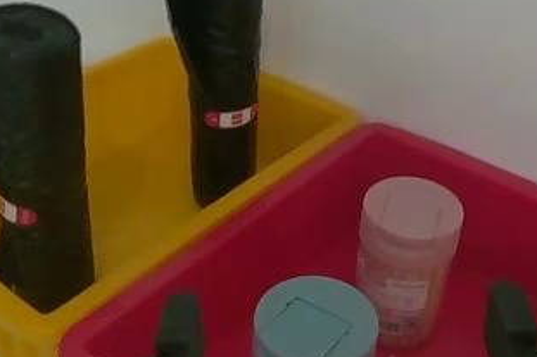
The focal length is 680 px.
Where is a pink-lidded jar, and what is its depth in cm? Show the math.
Pixel: (411, 218)
Opposite edges: (394, 346), (418, 177)
Span in pixels = sqrt((418 - 394)^2 + (346 - 177)^2) = 171 px
Real span: about 8.8 cm
Depth = focal length * real span / span in pixels = 680 * 8.8 / 171 = 35.0 cm
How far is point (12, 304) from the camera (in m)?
0.279
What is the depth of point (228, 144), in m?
0.402
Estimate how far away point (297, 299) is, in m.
0.271
